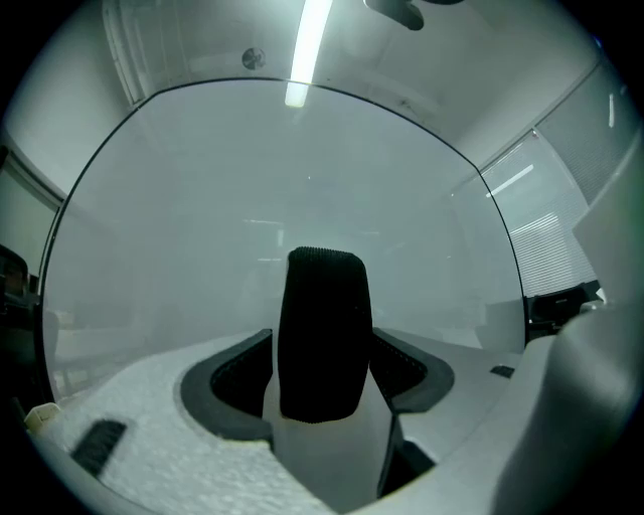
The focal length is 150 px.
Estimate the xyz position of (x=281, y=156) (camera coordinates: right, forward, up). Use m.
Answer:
(-0.047, 0.150, 0.114)

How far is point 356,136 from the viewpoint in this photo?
0.20m

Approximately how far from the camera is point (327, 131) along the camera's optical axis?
18.3 centimetres

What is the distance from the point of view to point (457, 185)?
262 mm

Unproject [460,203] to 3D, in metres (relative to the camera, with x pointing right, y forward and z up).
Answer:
(0.285, 0.241, 0.111)

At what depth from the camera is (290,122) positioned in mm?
169

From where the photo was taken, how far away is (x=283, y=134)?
0.525 feet

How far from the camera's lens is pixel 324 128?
18.3cm

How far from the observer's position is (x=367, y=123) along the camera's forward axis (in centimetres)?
22.3

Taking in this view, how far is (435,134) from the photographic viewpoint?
0.35 m

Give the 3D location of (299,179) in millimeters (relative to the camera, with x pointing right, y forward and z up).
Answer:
(-24, 147, 81)

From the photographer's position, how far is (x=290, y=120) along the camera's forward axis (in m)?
0.17
